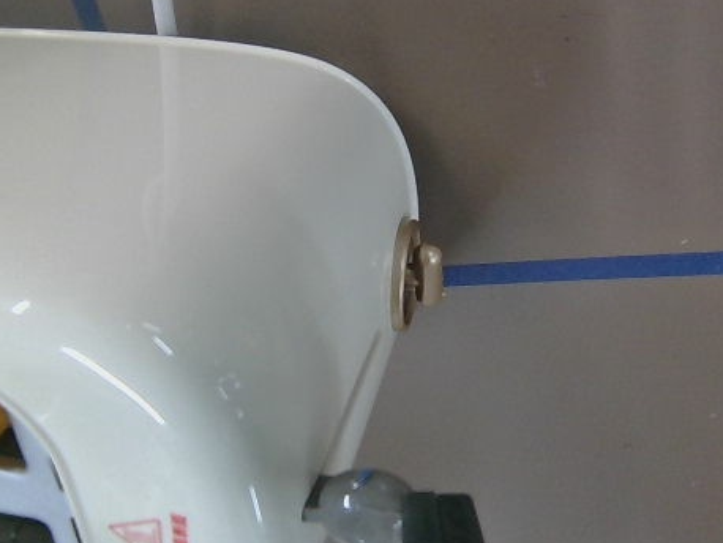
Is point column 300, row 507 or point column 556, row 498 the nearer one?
point column 300, row 507

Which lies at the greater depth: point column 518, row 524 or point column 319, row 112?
point column 518, row 524

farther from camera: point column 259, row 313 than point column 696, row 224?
Nope

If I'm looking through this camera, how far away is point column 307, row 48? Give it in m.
0.262

